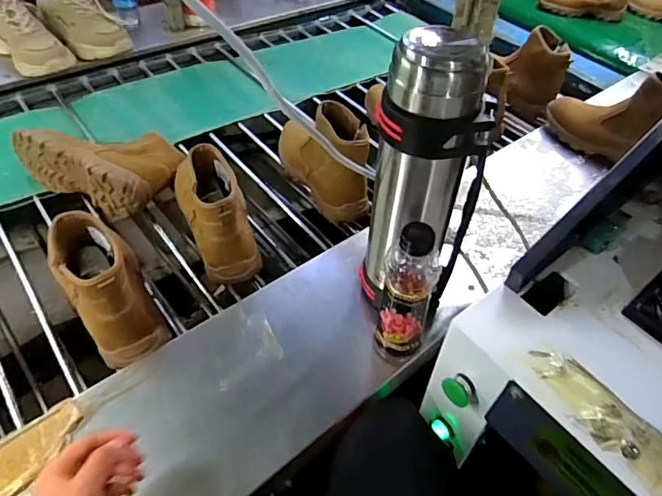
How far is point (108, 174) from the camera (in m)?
0.861
